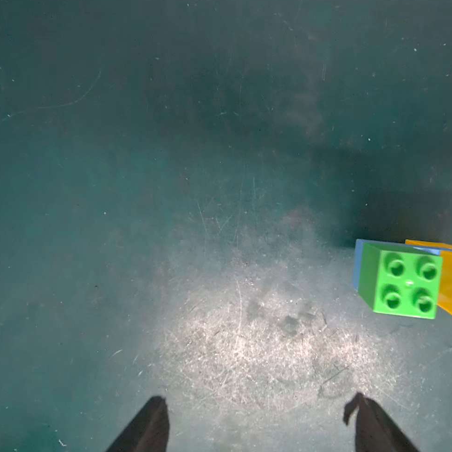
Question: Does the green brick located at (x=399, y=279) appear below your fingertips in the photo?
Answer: no

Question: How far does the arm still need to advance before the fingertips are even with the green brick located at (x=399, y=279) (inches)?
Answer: 3.7

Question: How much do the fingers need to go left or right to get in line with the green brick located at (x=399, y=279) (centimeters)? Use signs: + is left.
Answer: -8.2

